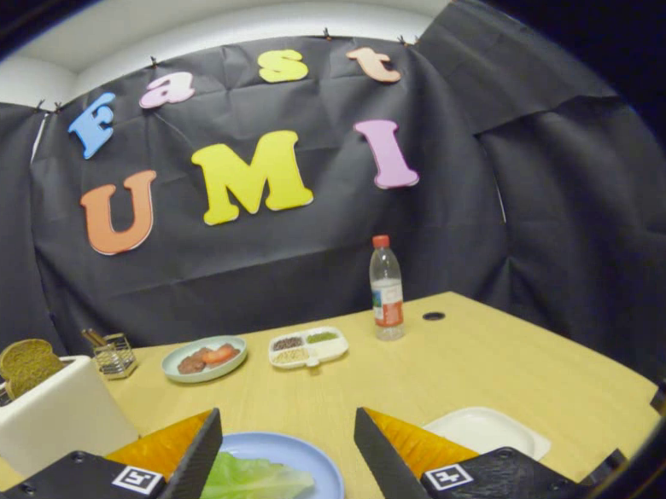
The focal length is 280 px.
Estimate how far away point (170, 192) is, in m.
0.797
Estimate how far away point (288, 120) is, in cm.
78.2
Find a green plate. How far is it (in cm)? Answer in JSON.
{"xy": [205, 358], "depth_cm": 57.5}
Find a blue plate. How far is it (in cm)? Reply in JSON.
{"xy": [322, 483], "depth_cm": 19.7}
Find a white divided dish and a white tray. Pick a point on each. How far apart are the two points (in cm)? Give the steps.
White divided dish: at (308, 346), depth ≈ 56.7 cm
White tray: at (493, 427), depth ≈ 20.2 cm
Gap across the image ≈ 19.3 cm
Depth gap = 56.7 − 20.2 = 36.5 cm
Distance = √(gap across the image² + depth gap²) = √(19.3² + 36.5²) = 41.3 cm
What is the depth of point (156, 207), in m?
0.799
